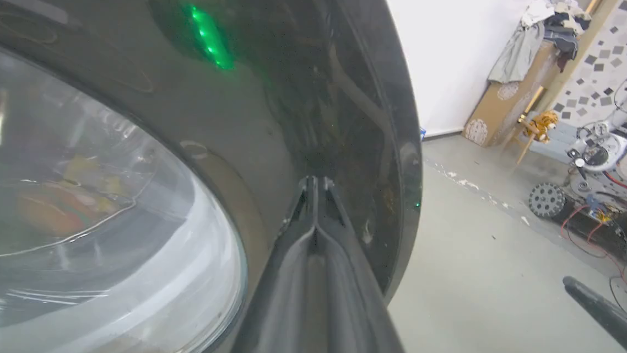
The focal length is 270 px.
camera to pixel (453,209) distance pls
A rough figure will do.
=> It's about 1.4 metres away.
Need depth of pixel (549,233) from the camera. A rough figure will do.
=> It's 1.4 metres away.
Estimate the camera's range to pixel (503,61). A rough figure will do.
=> Approximately 2.1 metres.
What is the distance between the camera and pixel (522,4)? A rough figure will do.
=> It's roughly 1.9 metres from the lens.
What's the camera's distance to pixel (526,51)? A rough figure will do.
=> Somewhere near 2.0 metres.
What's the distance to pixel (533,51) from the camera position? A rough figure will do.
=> Its depth is about 2.1 metres.
